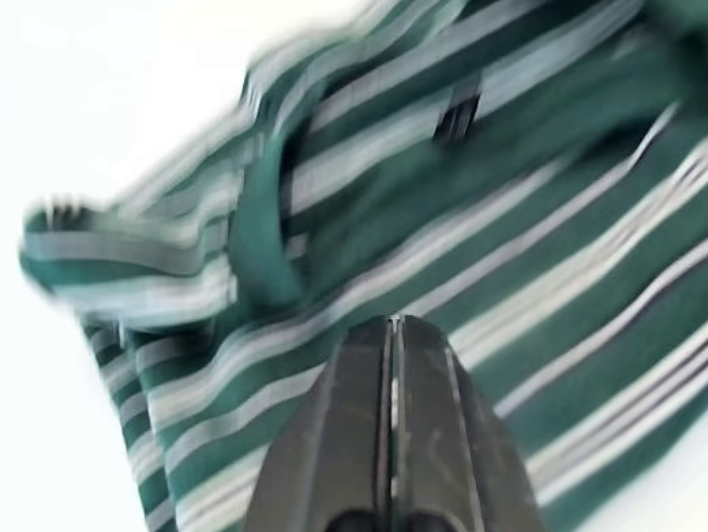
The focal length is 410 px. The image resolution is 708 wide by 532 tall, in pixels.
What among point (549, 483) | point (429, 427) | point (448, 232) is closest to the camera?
point (429, 427)

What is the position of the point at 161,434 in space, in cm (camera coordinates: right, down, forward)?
(-6.9, 6.1, 15.2)

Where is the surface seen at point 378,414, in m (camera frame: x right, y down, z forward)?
(0.004, 0.022, 0.061)

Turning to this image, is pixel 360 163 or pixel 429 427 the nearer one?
pixel 429 427

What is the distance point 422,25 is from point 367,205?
80 millimetres

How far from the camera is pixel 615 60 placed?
0.473ft

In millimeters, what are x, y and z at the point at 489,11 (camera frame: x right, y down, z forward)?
(55, -102, 169)

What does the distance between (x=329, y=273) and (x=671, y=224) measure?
11.5cm

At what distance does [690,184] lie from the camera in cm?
12.2

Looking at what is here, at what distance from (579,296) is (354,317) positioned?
7.1 centimetres

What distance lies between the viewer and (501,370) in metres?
0.118

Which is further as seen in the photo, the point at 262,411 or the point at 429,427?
the point at 262,411

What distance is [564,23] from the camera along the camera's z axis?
0.156 m

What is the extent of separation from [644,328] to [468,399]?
8.0 cm

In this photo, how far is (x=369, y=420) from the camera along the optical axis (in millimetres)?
61

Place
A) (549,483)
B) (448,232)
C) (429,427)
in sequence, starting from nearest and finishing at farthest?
(429,427)
(549,483)
(448,232)

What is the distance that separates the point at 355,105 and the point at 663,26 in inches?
4.59

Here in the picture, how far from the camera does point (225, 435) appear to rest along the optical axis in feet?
0.440

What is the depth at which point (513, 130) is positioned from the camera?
14.9 centimetres

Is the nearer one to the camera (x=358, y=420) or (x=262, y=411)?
(x=358, y=420)

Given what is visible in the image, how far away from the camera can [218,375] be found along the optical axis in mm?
153

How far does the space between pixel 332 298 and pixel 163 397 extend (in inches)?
2.83

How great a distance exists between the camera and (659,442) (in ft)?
0.338
